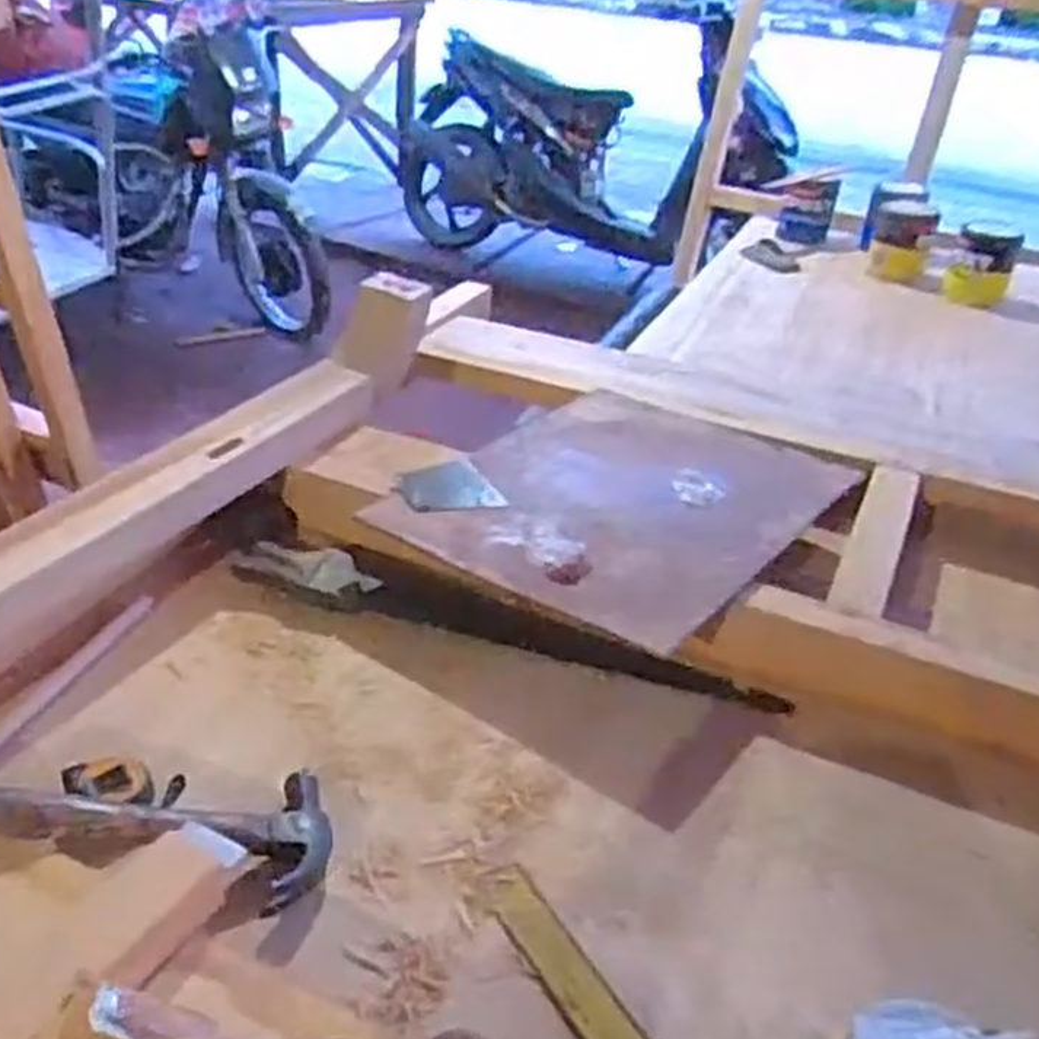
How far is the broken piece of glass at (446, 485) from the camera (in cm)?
113.4
